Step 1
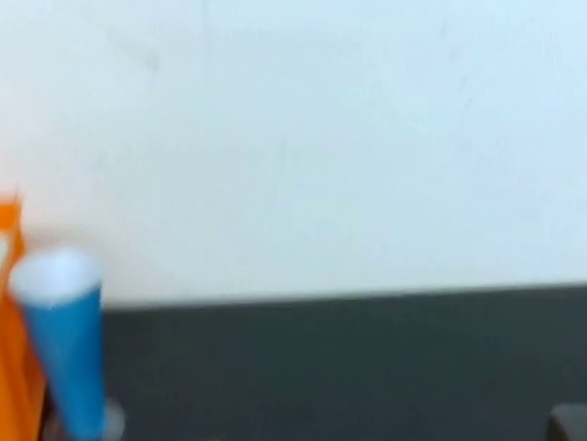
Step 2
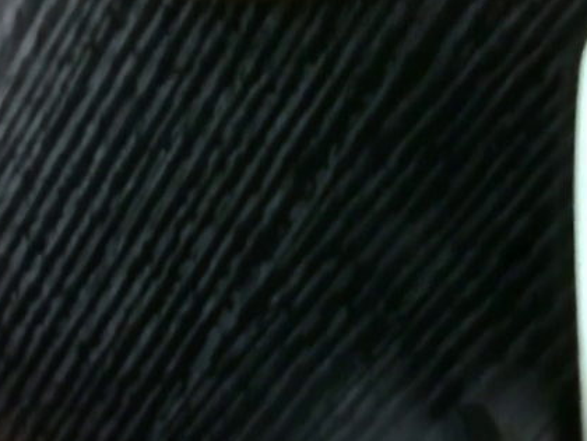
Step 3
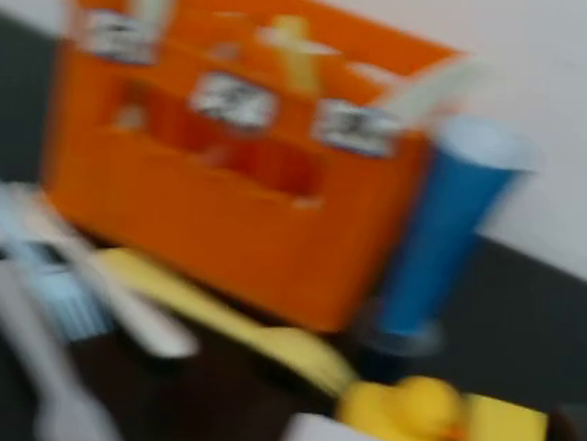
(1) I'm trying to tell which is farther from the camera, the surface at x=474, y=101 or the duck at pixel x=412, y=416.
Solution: Probably the surface at x=474, y=101.
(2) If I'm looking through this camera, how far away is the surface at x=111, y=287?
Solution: Approximately 48.8 cm.
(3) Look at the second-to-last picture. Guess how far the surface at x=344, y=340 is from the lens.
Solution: I'd say 13.6 cm.
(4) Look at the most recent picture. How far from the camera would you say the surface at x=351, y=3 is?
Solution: Roughly 63.4 cm from the viewpoint.
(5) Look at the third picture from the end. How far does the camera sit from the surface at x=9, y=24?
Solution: Depth: 59.7 cm.
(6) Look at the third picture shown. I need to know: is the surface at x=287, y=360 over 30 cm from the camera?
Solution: yes
